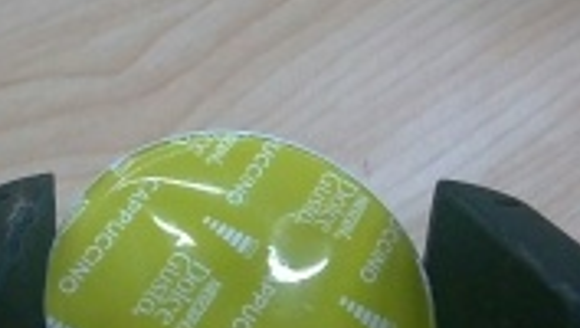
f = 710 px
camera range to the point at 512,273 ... 3.2 in
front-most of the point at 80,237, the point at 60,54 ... the point at 80,237
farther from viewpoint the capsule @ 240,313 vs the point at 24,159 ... the point at 24,159
